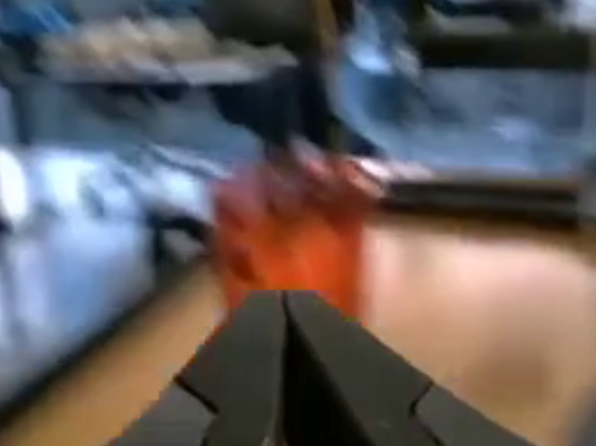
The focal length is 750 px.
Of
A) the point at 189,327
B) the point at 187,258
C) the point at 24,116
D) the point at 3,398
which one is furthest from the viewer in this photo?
the point at 24,116

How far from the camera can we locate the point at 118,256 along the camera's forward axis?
281.6cm

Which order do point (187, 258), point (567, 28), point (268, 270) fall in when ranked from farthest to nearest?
point (567, 28), point (187, 258), point (268, 270)

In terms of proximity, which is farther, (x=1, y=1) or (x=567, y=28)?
(x=1, y=1)

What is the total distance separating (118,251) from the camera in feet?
9.401

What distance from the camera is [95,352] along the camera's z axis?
534mm

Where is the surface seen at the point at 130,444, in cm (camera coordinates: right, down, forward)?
(-1.4, 1.9, 6.2)

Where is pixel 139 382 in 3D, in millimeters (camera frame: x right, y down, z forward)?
(-109, 109, 503)

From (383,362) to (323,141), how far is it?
8.115 ft

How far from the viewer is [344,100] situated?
2547 millimetres

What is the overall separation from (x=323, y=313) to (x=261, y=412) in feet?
0.095

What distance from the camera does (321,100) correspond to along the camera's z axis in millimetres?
2482

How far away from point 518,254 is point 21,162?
11.487ft

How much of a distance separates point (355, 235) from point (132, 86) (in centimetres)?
192.0

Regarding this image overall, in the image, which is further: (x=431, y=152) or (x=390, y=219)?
(x=431, y=152)

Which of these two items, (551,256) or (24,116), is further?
(24,116)

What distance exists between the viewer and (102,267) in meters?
2.732

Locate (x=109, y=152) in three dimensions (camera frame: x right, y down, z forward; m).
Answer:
(-0.949, -0.351, 3.637)

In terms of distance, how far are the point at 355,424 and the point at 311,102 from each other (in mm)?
2465

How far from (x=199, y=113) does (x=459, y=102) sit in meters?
1.174

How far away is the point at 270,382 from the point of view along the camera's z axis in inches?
2.95

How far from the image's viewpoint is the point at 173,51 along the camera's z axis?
7.966 feet

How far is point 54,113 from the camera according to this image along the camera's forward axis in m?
3.648
